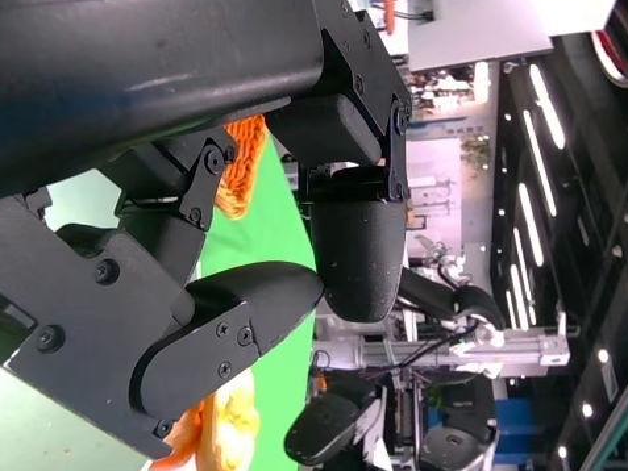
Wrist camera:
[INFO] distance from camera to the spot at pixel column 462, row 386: 3.1 m
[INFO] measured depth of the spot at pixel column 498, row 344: 2.5 m
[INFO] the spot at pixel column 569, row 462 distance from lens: 5.5 m
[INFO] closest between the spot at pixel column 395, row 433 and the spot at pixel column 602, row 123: The spot at pixel column 395, row 433
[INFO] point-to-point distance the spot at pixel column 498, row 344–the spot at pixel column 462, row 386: 0.8 m
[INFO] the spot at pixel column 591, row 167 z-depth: 5.4 m
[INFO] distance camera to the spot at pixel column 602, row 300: 5.3 m
